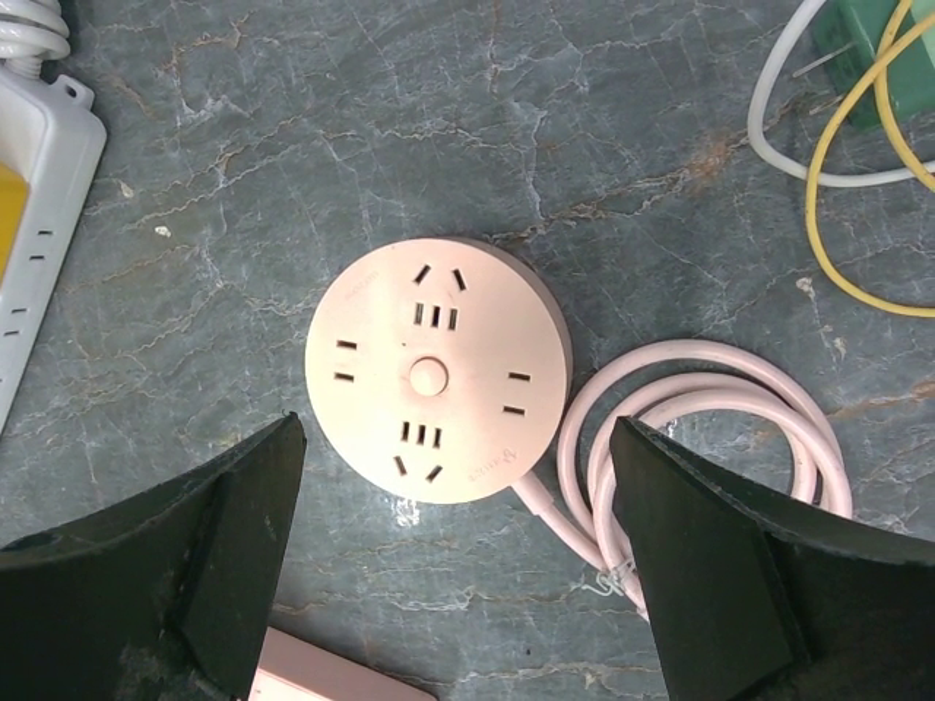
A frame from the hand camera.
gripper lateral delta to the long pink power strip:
3.0 in left
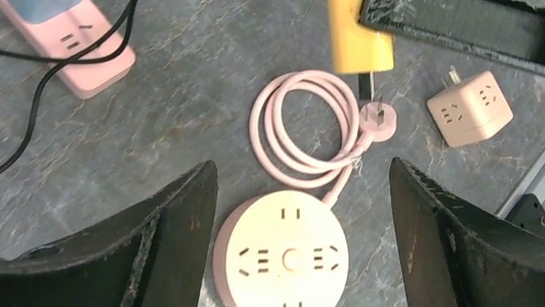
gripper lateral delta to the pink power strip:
5.9 in left
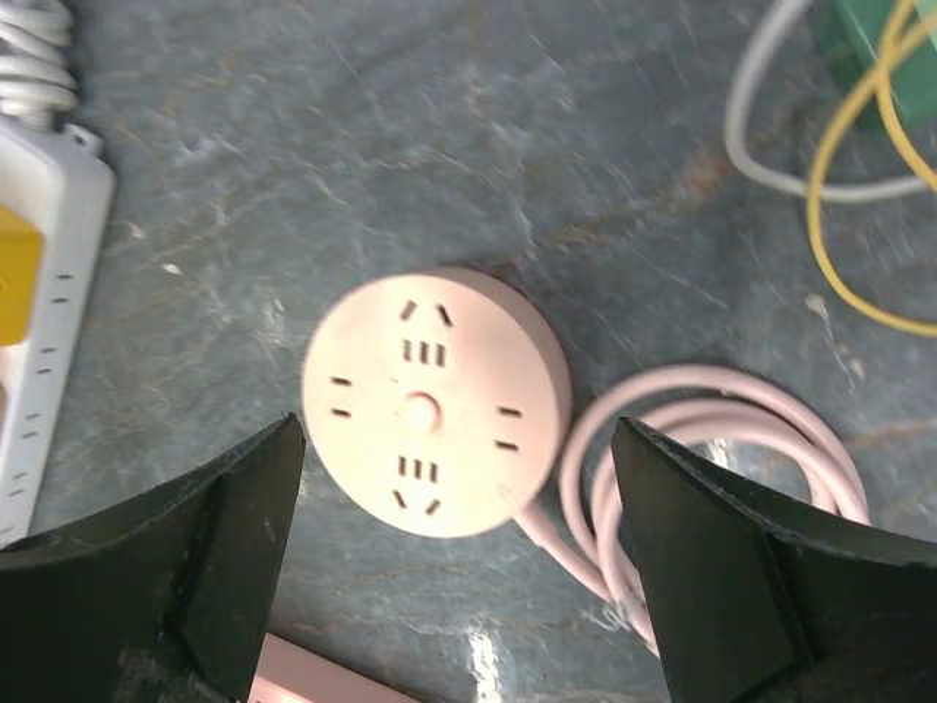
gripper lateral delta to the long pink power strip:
3.2 in left
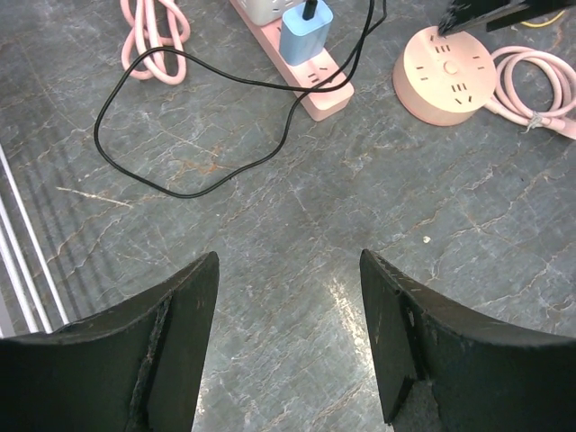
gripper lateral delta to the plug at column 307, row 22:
0.6 in right
